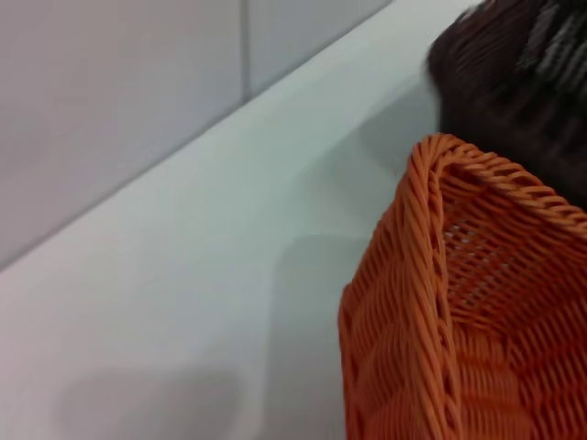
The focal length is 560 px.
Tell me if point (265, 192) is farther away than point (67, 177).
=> yes
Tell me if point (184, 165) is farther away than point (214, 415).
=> yes
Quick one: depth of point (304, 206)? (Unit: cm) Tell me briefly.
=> The camera is separated from point (304, 206) by 44.9 cm.
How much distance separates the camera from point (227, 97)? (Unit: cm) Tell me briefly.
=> The range from the camera to point (227, 97) is 47.4 cm.
